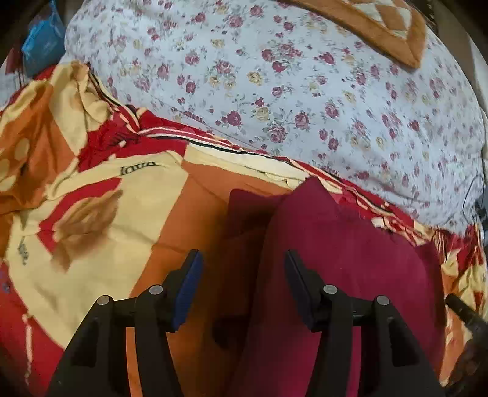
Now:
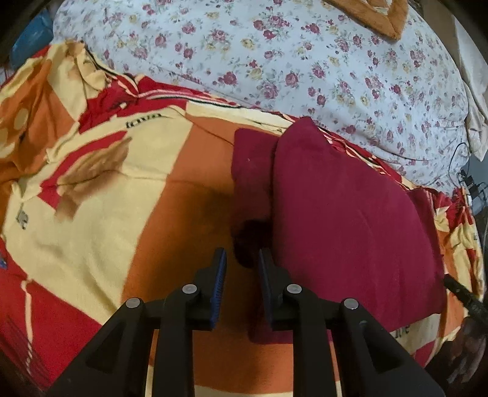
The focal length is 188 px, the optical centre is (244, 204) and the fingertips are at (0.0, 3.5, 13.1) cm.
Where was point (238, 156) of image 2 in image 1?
[231, 221]
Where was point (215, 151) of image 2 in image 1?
[207, 212]
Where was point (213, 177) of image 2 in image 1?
[202, 247]
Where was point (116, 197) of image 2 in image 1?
[103, 262]
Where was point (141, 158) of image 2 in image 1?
[131, 216]
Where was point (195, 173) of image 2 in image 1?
[183, 239]
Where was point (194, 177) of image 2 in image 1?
[182, 244]
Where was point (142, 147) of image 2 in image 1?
[133, 202]
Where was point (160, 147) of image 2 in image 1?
[150, 205]
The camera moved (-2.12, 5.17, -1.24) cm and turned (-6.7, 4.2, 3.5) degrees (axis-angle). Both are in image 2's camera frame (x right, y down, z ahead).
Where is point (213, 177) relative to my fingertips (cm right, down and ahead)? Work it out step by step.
In image 1: (202, 247)
Lens distortion: small
Corrected for the turn = (202, 247) rotated by (6.7, -4.2, -3.5) degrees = (190, 228)
Shift in y = 228 - 177 = 51 px
Pixels from centre = 228 - 204 = 24 px
Depth = (focal length * move down - pixels from centre * move ahead) / shift = (188 * 5.17 - 24 * (-1.24)) / 51 = (971.96 - (-29.76)) / 51 = 1001.72 / 51 = 19.6 cm
Right of the camera = (x - centre x) * depth / focal length = (213 - 244) * 19.6 / 188 = -3.2 cm
Down from the camera = (y - centre y) * depth / focal length = (177 - 204) * 19.6 / 188 = -2.8 cm
Offset = (right, down, depth) - fingertips = (-3.2, -2.8, 19.6) - (0.0, 3.5, 13.1) = (-3.2, -6.3, 6.5) cm
Between the fingers? no
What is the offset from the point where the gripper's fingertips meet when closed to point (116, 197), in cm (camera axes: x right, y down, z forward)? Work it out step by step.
In image 1: (103, 262)
Lens distortion: too large to triangulate
Depth: about 13.9 cm
Right of the camera: about -11.3 cm
Down from the camera: about -0.6 cm
Offset = (right, down, depth) - fingertips = (-11.3, -0.6, 13.9) - (0.0, 3.5, 13.1) = (-11.3, -4.1, 0.8) cm
Between the fingers? no
